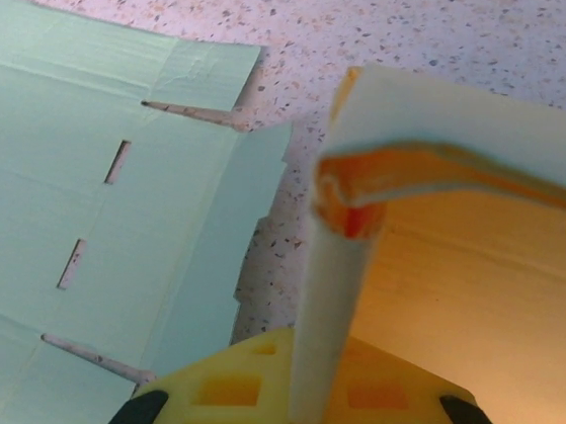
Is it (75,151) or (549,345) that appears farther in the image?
(75,151)

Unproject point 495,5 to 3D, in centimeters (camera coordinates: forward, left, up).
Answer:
(16.8, -9.4, 9.1)

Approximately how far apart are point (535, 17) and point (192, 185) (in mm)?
163

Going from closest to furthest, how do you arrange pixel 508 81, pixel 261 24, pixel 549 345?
pixel 549 345 < pixel 508 81 < pixel 261 24

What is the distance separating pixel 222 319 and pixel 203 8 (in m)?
0.14

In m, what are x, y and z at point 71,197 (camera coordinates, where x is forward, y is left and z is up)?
(0.168, 0.089, 0.006)

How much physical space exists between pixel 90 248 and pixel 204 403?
0.382 ft

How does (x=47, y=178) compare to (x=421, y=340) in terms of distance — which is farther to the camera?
(x=47, y=178)

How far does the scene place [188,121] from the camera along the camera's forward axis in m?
0.17

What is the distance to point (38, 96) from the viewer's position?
185mm

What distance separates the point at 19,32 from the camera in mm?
197

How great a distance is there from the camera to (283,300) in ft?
0.48

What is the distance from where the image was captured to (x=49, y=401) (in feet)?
0.48

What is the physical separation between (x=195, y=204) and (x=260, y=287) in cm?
4.3

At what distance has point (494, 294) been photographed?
12.4 centimetres

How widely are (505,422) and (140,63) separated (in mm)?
203

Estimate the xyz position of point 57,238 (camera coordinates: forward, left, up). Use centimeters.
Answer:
(16.4, 9.2, -1.1)

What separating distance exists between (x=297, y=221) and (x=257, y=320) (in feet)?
0.13

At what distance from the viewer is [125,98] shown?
0.18 meters

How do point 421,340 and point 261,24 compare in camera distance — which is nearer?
point 421,340

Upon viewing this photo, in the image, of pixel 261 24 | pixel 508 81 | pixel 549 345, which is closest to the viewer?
pixel 549 345

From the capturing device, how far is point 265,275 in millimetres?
149

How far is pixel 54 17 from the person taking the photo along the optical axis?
0.644 feet
